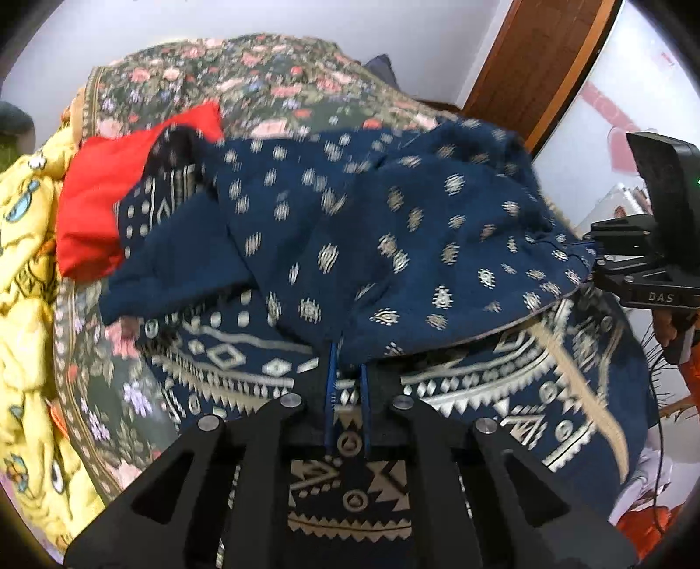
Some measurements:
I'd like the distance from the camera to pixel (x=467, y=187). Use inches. About 5.1 in.
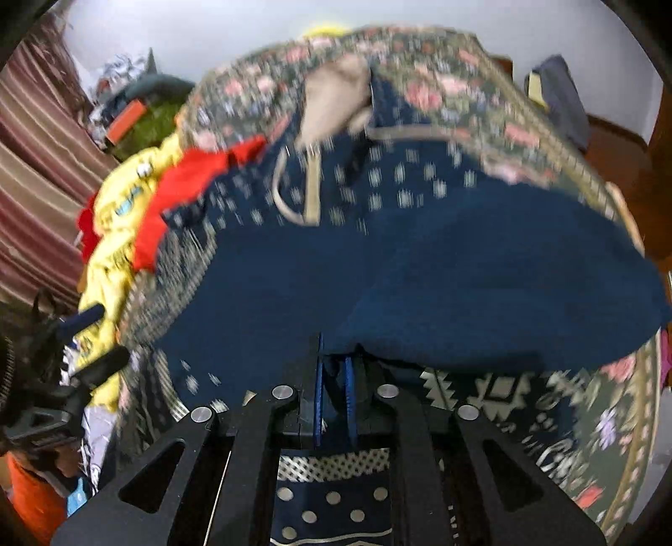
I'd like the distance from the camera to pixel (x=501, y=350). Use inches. About 3.7 in.
